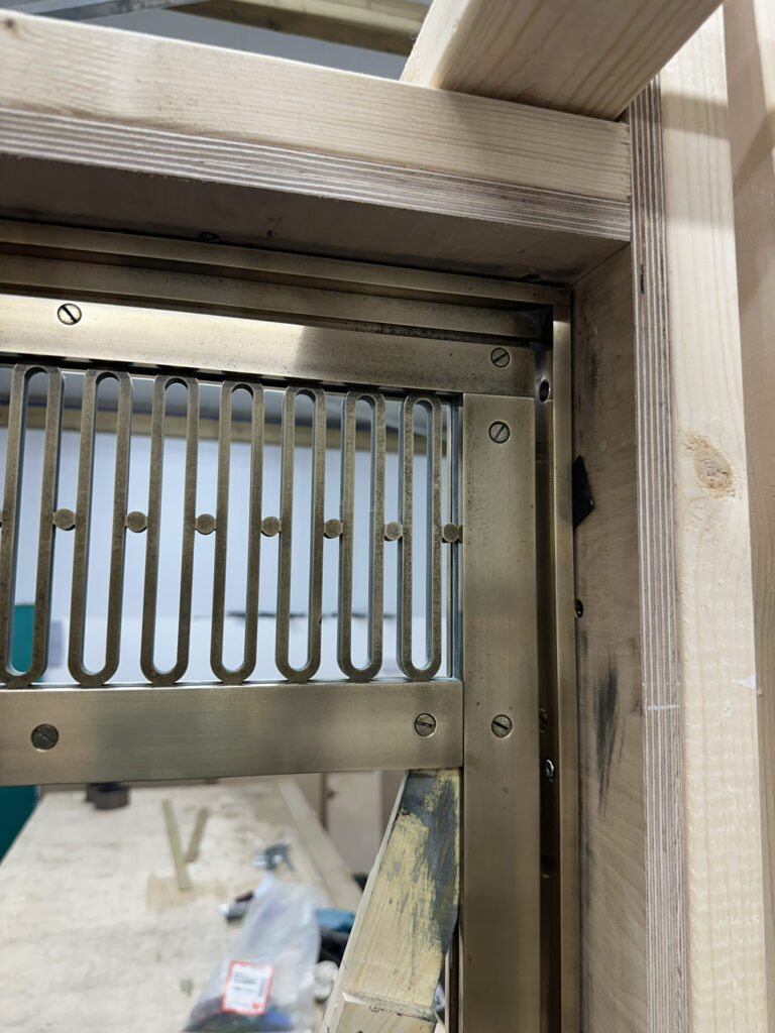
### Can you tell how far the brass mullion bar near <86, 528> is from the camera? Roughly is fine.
0.44 m.

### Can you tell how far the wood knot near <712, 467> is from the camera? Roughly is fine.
0.43 m.

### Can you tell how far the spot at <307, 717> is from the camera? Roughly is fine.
0.45 m.

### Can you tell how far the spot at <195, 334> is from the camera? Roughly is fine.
0.45 m.

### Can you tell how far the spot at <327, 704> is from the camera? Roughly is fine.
0.45 m.

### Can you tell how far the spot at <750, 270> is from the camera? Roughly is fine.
0.48 m.

